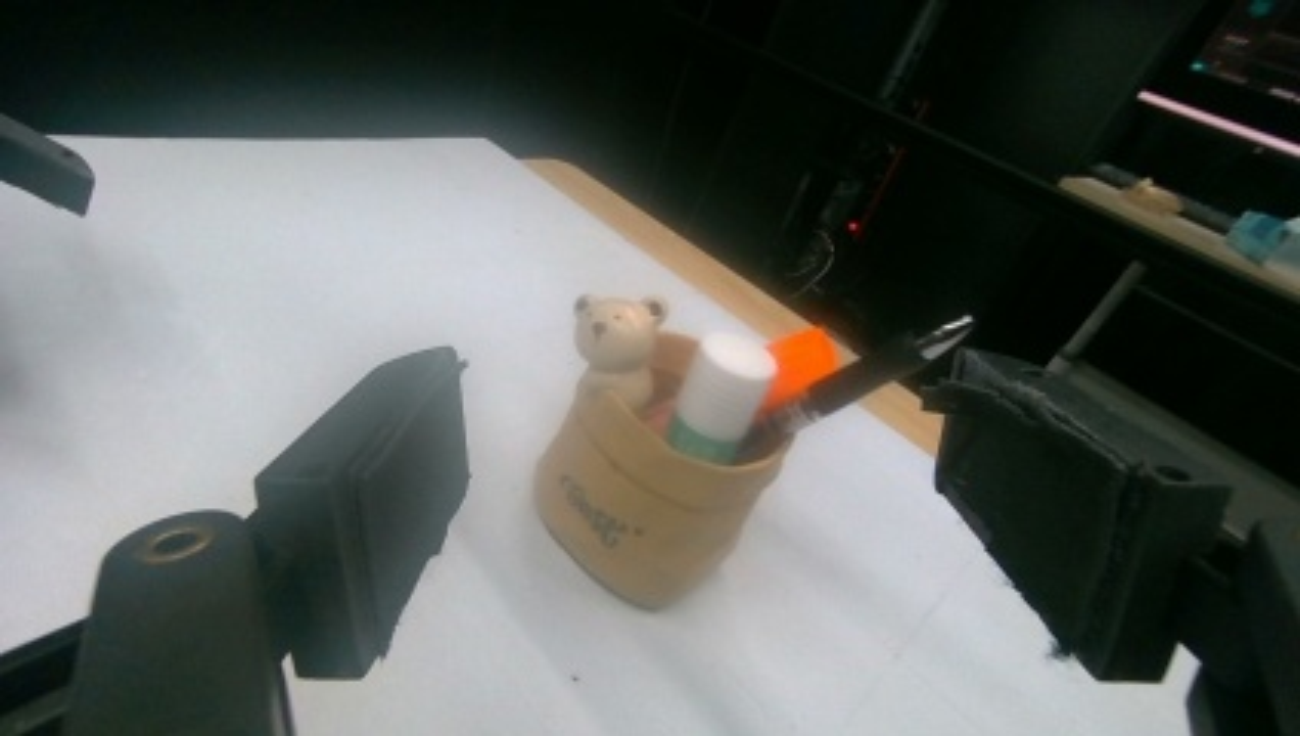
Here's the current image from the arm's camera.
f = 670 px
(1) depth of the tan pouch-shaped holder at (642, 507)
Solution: 22 cm
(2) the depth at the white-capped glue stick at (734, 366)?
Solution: 20 cm
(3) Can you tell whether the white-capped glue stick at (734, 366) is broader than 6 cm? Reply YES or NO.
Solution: NO
